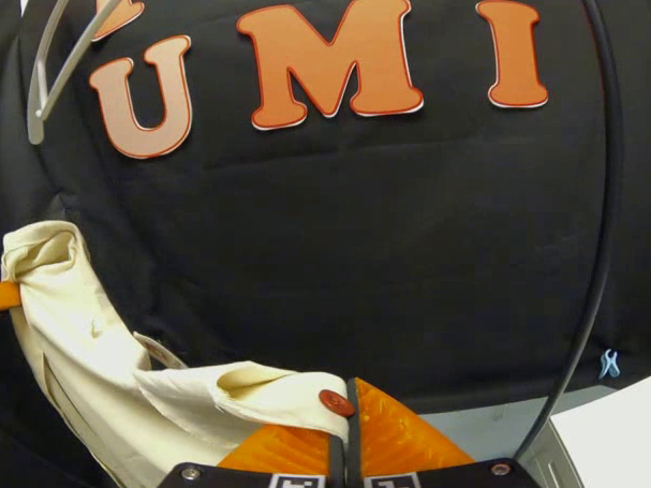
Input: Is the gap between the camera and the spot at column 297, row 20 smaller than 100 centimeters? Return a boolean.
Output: true
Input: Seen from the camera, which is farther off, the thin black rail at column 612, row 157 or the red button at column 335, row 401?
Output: My answer is the thin black rail.
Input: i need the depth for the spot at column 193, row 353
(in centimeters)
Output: Close to 90.5 centimeters.
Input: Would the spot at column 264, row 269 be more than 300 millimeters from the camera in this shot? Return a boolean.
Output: true
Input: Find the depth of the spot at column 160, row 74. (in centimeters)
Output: The camera is 62.1 centimeters from the spot at column 160, row 74.
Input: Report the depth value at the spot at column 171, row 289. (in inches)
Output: Somewhere near 32.9 inches.
